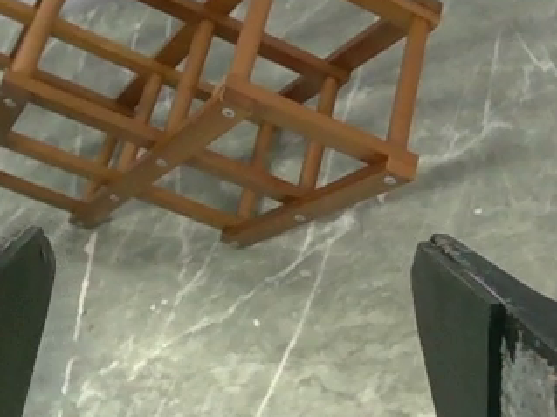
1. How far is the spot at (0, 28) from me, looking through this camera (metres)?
approximately 0.846 m
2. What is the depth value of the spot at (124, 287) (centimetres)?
approximately 65.3 cm
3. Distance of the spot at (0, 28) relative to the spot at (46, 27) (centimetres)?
approximately 41.0 cm
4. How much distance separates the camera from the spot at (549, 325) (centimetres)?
approximately 9.4 cm
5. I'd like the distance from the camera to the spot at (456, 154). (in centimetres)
approximately 61.1 cm
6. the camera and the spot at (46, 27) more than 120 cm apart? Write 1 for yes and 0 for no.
0
